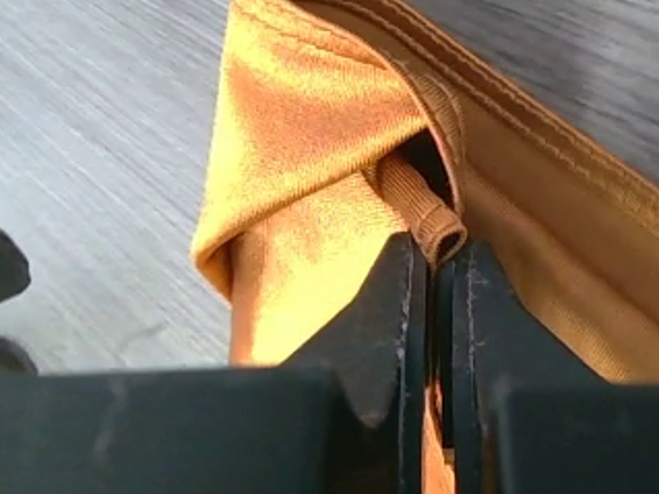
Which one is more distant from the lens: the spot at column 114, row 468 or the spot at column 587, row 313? The spot at column 587, row 313.
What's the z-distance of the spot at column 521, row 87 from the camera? 151 millimeters from the camera.
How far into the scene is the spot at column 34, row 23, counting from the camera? Roughly 303 millimeters.
